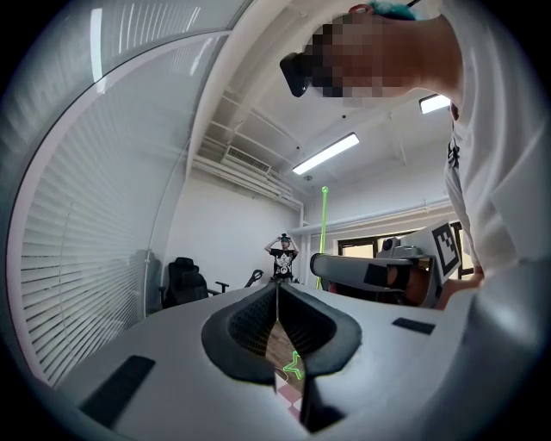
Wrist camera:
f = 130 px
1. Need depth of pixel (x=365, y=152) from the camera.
It's roughly 210.1 cm from the lens.
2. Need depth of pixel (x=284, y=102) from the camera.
It's roughly 154.7 cm from the lens.
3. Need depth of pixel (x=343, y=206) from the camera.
It's roughly 280.1 cm from the lens.
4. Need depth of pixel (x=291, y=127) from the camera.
It's roughly 194.2 cm from the lens.
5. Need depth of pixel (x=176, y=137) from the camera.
It's roughly 70.9 cm from the lens.
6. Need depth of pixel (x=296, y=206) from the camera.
It's roughly 342.9 cm from the lens.
